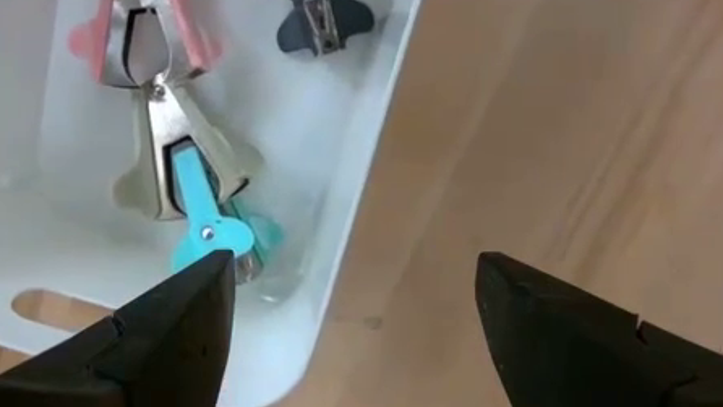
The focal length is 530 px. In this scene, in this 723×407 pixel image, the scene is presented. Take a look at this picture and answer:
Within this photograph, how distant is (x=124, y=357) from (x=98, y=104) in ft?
0.56

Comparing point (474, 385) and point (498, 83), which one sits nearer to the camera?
point (498, 83)

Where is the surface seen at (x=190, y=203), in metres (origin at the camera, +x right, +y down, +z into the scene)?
(-0.061, 0.000, 0.182)

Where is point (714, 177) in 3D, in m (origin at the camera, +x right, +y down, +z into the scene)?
(0.134, -0.010, 0.214)

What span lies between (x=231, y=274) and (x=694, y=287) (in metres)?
0.20

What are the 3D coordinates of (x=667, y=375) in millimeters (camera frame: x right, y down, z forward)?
(35, 20, 65)

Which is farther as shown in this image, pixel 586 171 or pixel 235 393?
pixel 586 171

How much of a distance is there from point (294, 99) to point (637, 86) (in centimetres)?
12.9

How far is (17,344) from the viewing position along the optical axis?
14.1 centimetres

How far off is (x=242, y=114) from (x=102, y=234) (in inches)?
2.97

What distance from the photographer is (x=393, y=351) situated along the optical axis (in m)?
0.23

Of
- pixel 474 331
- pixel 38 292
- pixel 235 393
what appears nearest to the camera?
pixel 235 393

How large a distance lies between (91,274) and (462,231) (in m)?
0.14

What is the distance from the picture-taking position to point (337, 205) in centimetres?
21.0

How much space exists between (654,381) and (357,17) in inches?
6.28

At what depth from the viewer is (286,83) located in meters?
0.20

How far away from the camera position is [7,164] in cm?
18.9

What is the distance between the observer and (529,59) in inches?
7.96

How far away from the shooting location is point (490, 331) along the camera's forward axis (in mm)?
103

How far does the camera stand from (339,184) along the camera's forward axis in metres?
0.21

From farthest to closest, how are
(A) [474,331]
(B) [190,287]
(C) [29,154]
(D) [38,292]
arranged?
(A) [474,331] > (C) [29,154] > (D) [38,292] > (B) [190,287]

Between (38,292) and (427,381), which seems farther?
(427,381)

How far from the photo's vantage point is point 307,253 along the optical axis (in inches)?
8.63
